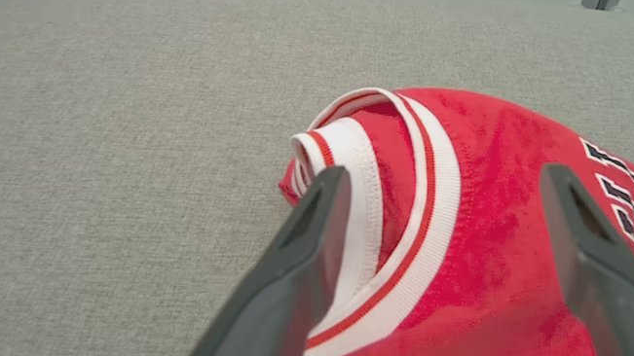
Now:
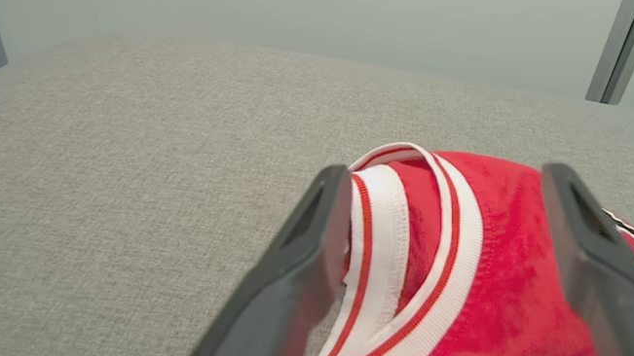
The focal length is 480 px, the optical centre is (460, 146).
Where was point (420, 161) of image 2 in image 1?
[389, 108]
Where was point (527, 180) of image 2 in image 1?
[507, 117]
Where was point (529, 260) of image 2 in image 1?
[510, 206]
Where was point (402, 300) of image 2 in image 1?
[382, 256]
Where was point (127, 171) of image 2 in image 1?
[93, 134]
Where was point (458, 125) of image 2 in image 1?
[441, 51]
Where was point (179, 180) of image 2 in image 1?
[148, 139]
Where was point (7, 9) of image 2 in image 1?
out of view
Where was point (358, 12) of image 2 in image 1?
out of view
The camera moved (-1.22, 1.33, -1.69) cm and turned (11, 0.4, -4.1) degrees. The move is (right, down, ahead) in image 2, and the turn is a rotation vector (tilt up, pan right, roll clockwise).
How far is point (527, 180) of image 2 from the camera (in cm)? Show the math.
In image 1: (507, 117)
Lens distortion: small
With the camera's turn undone = (507, 117) rotated by (-11, -0.4, 4.1) degrees = (503, 213)
Shift in y = 213 - 180 = 33 px
Pixels from centre = 213 - 146 = 67 px
Depth = (focal length * move down - pixels from centre * move ahead) / shift = (480 * 1.33 - 67 * (-1.69)) / 33 = (638.4 - (-113.23)) / 33 = 751.63 / 33 = 22.8 cm
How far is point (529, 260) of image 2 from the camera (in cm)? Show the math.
In image 1: (510, 206)
Lens distortion: small
With the camera's turn undone = (510, 206) rotated by (-11, -0.4, 4.1) degrees = (501, 307)
Shift in y = 307 - 260 = 47 px
Pixels from centre = 307 - 146 = 161 px
Depth = (focal length * move down - pixels from centre * move ahead) / shift = (480 * 1.33 - 161 * (-1.69)) / 47 = (638.4 - (-272.09)) / 47 = 910.49 / 47 = 19.4 cm
